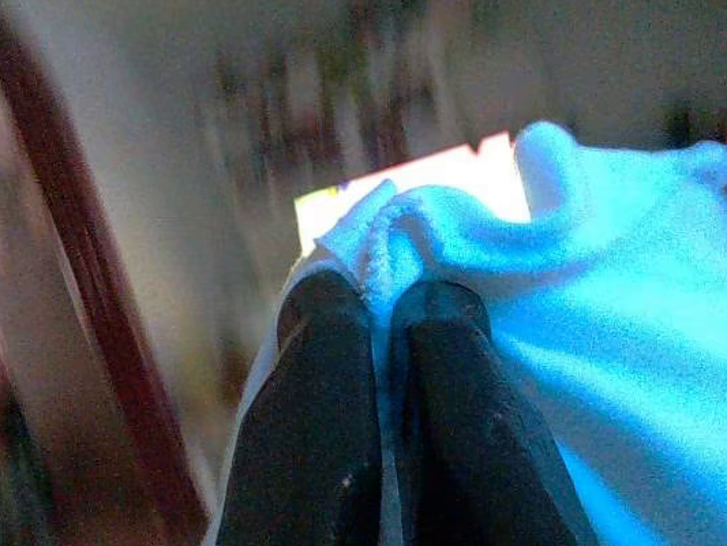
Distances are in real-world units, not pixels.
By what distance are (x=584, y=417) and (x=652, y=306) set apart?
28 mm

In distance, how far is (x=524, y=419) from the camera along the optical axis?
0.064m

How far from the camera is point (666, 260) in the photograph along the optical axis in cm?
10.9

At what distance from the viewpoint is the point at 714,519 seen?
80 millimetres

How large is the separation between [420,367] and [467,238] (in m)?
0.028

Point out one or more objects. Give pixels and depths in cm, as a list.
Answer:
- white garment [609,354]: 8.9 cm

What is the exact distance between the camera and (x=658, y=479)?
8.0 cm

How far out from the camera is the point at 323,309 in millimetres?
79

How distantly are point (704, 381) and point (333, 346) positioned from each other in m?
0.060

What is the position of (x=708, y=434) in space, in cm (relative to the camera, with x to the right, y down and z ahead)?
(5.0, 2.3, 8.1)

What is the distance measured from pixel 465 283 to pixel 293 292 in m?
0.028

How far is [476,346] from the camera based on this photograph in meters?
0.071

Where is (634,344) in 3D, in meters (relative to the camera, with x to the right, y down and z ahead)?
(0.044, 0.012, 0.091)

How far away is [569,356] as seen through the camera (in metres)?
0.089

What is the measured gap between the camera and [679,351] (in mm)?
93
